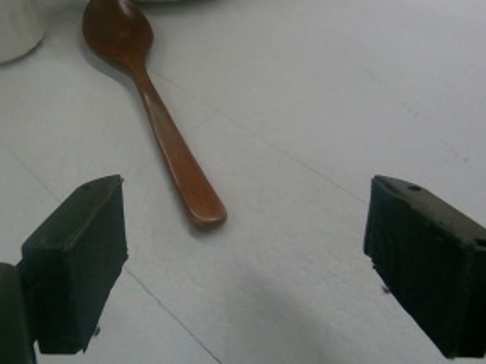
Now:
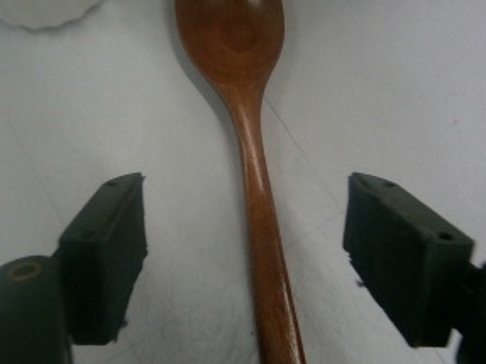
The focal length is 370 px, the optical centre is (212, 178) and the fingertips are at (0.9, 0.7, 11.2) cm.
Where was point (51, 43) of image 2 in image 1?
[5, 74]
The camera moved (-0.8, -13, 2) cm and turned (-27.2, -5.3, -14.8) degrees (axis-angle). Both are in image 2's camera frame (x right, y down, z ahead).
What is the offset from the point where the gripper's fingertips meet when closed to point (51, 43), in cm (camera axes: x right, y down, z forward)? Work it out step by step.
Same point in image 1: (5, 74)
Lens distortion: small
Corrected for the turn = (5, 74) rotated by (27.2, 5.3, 14.8) degrees = (55, -220)
Parallax in y = -220 - 43 = -263 px
Pixels from centre = -220 - 178 = -398 px
Depth = (focal length * move down - pixels from centre * move ahead) / parallax = (370 * (-13) - (-398) * 2) / (-263) = (-4810 - (-796)) / (-263) = -4014 / (-263) = 15.3 cm
Right of the camera = (x - centre x) * depth / focal length = (51 - 212) * 15.3 / 370 = -6.7 cm
Down from the camera = (y - centre y) * depth / focal length = (43 - 178) * 15.3 / 370 = -5.6 cm
From the fingertips = (right, down, depth) - fingertips = (-6.7, -5.6, 15.3) - (0.9, 0.7, 11.2) = (-7.6, -6.3, 4.1) cm
Between the fingers? no
